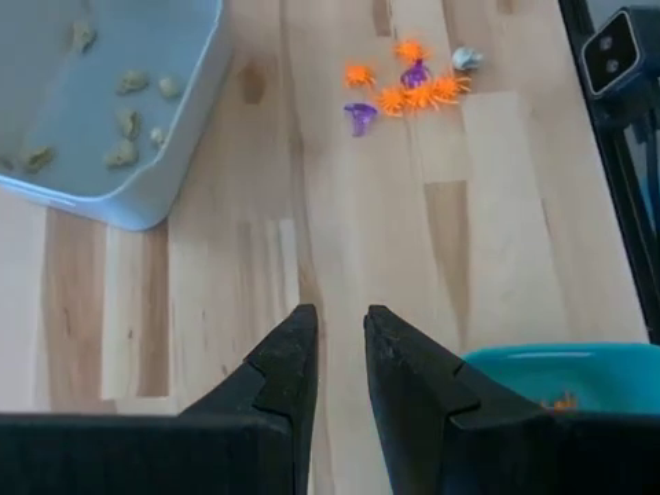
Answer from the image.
Own-frame vertical gripper shift toward the orange spider at 358,73: Up
the orange spider at 358,73 left/right of gripper: Right
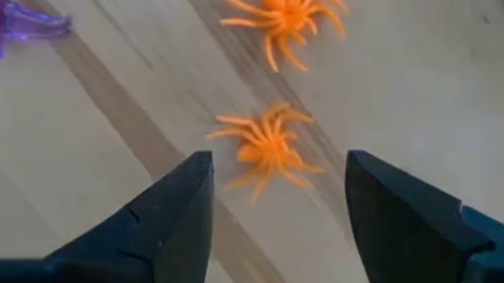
Own-frame vertical gripper shift toward the orange spider at 292,4: Up
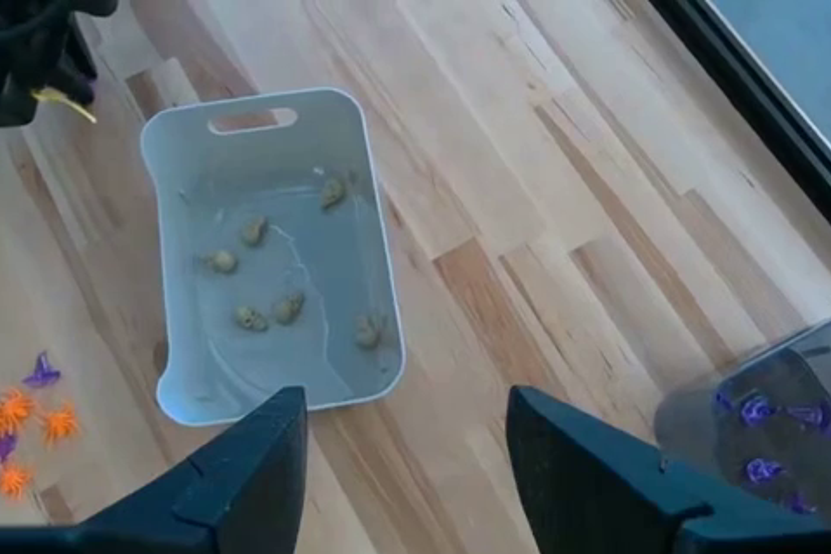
Own-frame vertical gripper shift toward the purple cone-shaped trinket at 762,469: Down
